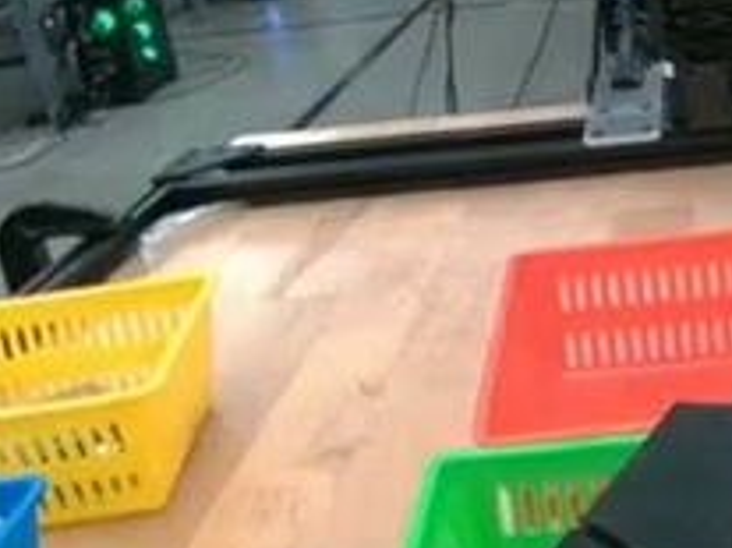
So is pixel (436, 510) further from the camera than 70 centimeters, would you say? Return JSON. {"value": false}
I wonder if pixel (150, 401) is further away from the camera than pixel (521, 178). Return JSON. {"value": false}
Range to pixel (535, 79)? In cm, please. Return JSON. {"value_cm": 368.7}
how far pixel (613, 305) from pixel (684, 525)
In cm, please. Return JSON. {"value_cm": 41.3}
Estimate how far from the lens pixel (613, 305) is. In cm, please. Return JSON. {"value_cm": 47.7}
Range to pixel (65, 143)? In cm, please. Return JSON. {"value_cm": 408.4}
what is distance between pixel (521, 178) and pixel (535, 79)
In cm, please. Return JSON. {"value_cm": 302.7}
